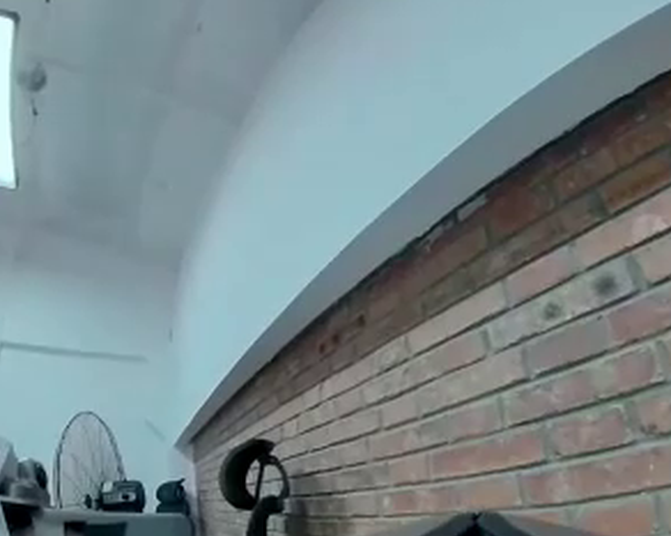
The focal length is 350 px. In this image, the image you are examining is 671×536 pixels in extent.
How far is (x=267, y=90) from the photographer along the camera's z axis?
1.841 metres

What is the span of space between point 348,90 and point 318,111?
0.160 m

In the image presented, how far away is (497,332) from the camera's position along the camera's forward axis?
0.469 m

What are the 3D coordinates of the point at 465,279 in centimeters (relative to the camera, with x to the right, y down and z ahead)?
(21.0, 1.4, 55.5)

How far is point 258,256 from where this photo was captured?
1.119 meters

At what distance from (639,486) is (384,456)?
484 millimetres

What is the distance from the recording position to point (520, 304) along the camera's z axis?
0.447 m

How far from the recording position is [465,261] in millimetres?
566

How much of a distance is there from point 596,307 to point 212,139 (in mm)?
2446

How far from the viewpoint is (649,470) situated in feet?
0.735

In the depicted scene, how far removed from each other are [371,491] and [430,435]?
22.5 centimetres

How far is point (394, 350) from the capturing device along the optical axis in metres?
0.673

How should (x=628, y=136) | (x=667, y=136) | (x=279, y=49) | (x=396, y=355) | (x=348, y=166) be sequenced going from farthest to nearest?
(x=279, y=49)
(x=348, y=166)
(x=396, y=355)
(x=628, y=136)
(x=667, y=136)

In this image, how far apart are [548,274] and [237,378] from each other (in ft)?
3.760

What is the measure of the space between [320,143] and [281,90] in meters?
0.808

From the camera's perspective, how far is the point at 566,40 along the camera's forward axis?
0.341 m

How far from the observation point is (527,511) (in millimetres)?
339

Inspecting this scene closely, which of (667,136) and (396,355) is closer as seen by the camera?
(667,136)

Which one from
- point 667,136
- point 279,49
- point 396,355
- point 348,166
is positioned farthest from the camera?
point 279,49

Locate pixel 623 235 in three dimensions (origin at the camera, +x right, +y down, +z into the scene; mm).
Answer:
(344, -59, 335)

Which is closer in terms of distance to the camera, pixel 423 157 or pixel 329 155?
pixel 423 157

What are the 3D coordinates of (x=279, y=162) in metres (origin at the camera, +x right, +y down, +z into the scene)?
(-0.187, -0.335, 1.194)

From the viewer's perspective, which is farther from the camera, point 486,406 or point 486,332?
point 486,332
